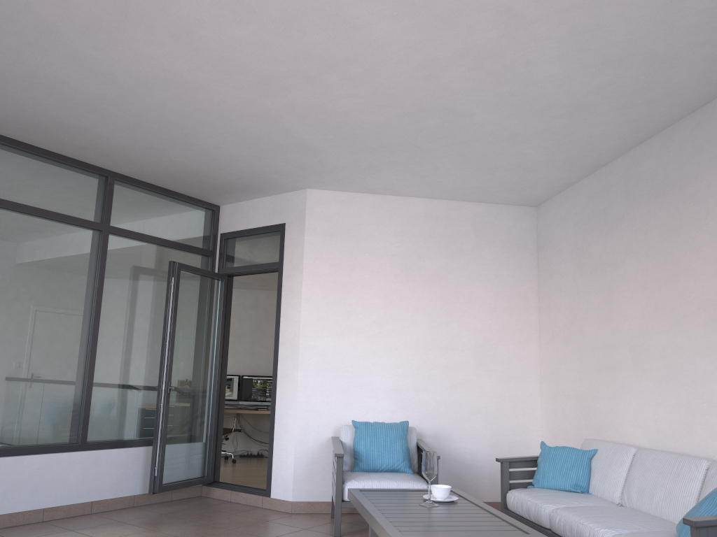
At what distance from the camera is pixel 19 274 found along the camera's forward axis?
15.7ft

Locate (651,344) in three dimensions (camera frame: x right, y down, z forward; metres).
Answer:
(2.01, 0.52, 4.27)

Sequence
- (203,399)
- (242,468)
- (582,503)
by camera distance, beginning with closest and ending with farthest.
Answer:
1. (582,503)
2. (203,399)
3. (242,468)

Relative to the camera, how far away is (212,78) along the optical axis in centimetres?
375

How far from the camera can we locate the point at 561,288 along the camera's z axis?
557cm

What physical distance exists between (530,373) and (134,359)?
3.65 m

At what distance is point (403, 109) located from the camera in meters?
4.08

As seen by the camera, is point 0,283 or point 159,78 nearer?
point 159,78

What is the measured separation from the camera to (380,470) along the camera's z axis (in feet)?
16.3

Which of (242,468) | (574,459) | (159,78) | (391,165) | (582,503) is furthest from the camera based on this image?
(242,468)

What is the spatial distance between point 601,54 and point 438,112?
110cm

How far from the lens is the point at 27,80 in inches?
152

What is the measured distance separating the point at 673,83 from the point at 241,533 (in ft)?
13.7

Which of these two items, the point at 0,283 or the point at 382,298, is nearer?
the point at 0,283

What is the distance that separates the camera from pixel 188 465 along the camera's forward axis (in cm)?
568

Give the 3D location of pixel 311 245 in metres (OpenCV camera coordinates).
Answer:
(-0.44, -0.22, 5.75)

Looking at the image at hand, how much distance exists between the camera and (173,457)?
552cm

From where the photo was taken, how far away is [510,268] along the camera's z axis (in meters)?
6.03

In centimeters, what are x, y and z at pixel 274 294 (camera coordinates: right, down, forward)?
(-142, 44, 1045)

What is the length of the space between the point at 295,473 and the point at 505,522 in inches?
106

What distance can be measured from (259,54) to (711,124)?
2.77 meters

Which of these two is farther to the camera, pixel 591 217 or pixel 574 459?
pixel 591 217

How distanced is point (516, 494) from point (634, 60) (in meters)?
2.94
